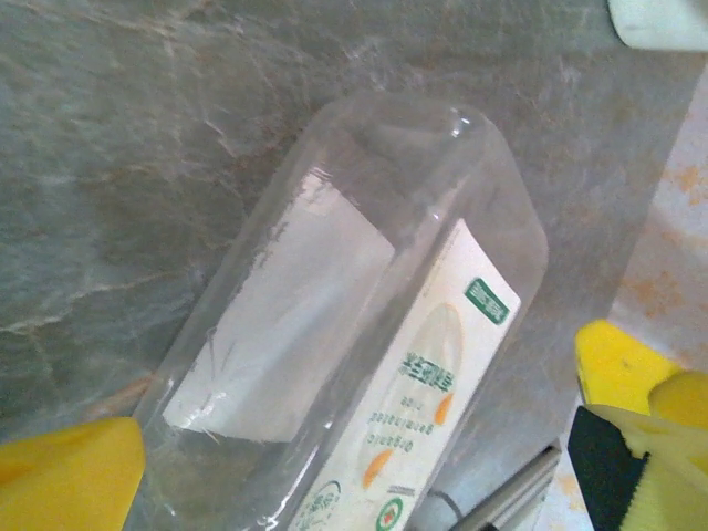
- how much further does the gripper need to advance to be level with the bottle at [444, 264]
(Unit: inches) A rough figure will do.
- 1 in
- What left-right and up-down translation of the end effector aligns it with the white label at [372, 480], leaving depth alone?
Options: right 0 in, down 1 in | right 0 in, up 1 in
- right 0 in, down 1 in
- Is the gripper's aim off the bottle at [444, 264] by no more than 0.9 in?
Options: No | Yes
- No
- For this image, determine the depth of the white label at [372, 480].
Options: 3 in | 7 in | 5 in | 9 in
- 5 in
